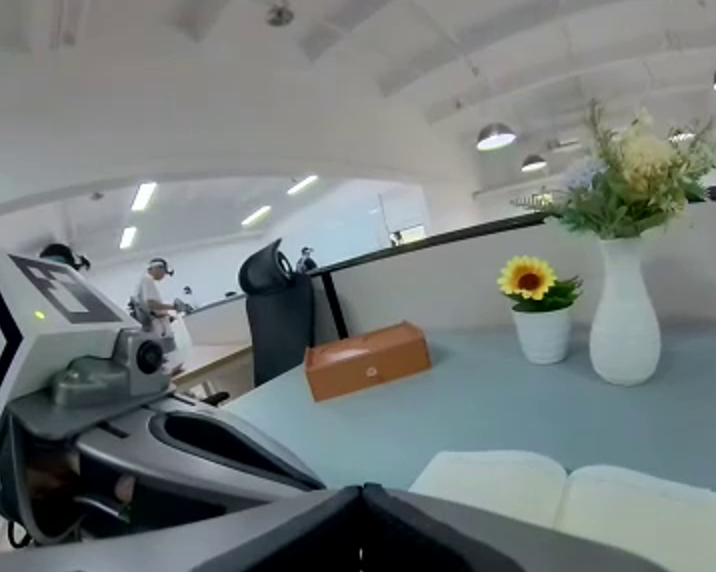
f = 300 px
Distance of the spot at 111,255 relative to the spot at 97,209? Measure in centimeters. They're about 77.6 centimeters apart.
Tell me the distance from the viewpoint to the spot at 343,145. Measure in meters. Depth: 3.724 meters.
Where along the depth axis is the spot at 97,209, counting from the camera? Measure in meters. 3.513 meters or so.
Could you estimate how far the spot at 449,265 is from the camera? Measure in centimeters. 76.6 centimeters.
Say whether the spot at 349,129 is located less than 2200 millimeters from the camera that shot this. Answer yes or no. no
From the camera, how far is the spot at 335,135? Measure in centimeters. About 362.7 centimeters.
